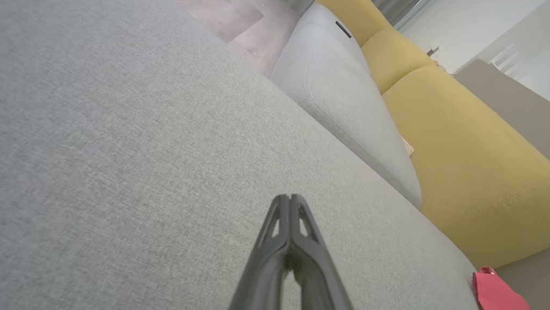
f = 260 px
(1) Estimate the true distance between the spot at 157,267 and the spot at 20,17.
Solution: 210mm
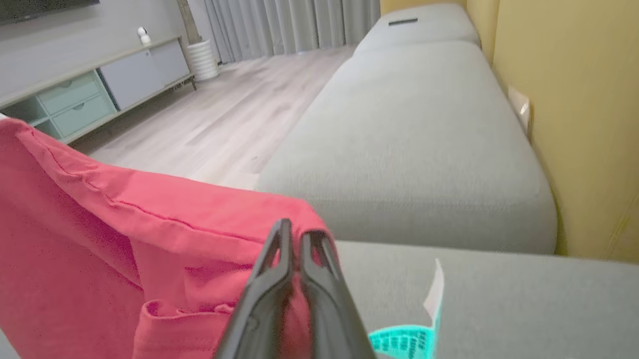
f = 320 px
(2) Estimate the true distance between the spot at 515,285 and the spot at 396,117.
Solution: 489mm
